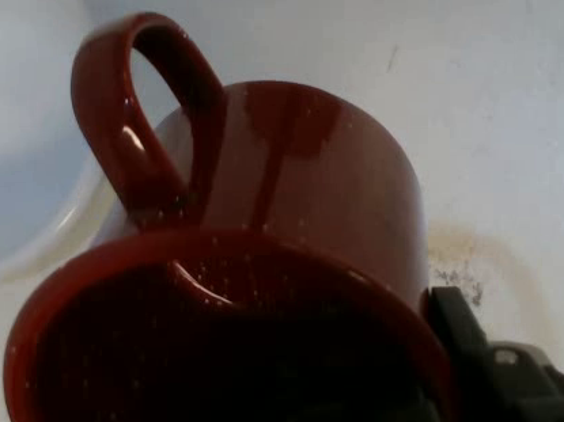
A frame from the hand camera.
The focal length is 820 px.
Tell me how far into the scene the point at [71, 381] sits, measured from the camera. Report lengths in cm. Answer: Close to 17.1 cm.
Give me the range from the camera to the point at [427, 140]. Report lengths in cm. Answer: Its depth is about 36.0 cm.
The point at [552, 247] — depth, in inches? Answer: I'd estimate 13.9 in.
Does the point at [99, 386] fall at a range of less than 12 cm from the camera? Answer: no
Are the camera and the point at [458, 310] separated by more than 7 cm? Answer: yes
